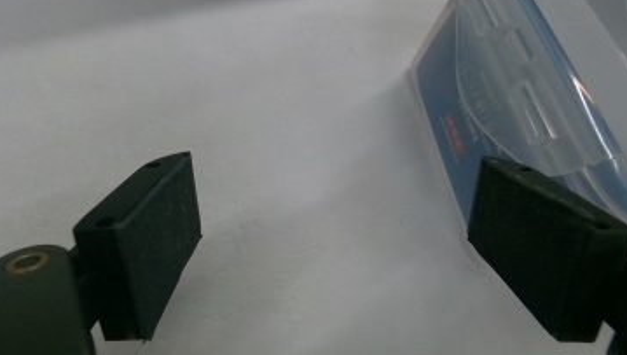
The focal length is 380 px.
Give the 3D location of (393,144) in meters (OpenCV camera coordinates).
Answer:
(0.035, -0.015, 0.168)

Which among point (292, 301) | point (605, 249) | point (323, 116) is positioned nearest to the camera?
point (605, 249)

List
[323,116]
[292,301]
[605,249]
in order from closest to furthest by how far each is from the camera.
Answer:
[605,249], [292,301], [323,116]

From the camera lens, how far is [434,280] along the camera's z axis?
0.465 feet

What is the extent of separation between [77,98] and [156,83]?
0.029m

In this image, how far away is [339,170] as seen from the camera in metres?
0.154

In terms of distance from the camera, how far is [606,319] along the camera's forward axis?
0.076 metres

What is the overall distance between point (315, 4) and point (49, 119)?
0.136 meters

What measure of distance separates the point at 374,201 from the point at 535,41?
3.04 inches

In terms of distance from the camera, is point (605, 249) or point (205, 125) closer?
point (605, 249)

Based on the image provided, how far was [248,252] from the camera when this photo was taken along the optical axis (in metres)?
0.129

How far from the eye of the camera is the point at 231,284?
0.403ft

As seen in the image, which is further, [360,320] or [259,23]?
[259,23]

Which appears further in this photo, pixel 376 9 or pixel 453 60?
pixel 376 9

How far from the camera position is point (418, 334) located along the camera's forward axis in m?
0.130

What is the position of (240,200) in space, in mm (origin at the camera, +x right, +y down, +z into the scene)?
(-27, 8, 138)

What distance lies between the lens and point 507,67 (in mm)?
121

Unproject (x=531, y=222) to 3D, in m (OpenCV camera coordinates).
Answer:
(0.049, 0.010, 0.085)

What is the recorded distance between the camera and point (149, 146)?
139 millimetres

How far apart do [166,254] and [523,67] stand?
0.405 feet

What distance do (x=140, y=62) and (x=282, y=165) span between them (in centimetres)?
7.3

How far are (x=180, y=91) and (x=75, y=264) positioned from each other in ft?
0.323

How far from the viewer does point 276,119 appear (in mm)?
158
